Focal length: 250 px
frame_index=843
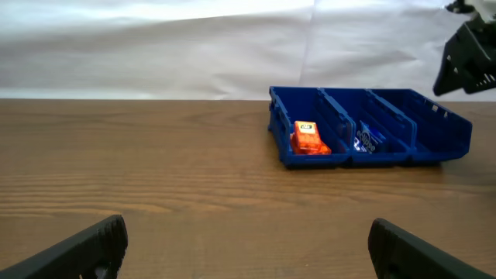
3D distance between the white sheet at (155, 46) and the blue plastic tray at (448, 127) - 0.567 m
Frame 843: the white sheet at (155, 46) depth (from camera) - 0.529 m
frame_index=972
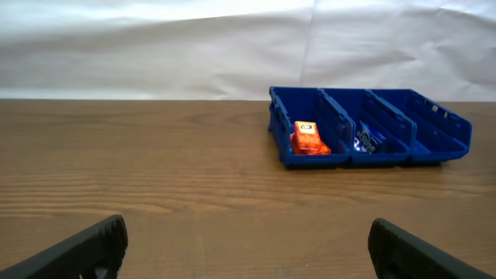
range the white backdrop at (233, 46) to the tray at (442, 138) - 0.425 m
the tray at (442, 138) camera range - 0.421 m
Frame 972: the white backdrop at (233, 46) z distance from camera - 0.540 m
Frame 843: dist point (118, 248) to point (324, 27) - 0.566 m
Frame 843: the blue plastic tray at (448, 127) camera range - 0.412 m
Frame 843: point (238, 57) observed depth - 0.553 m
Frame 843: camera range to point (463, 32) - 0.310 m
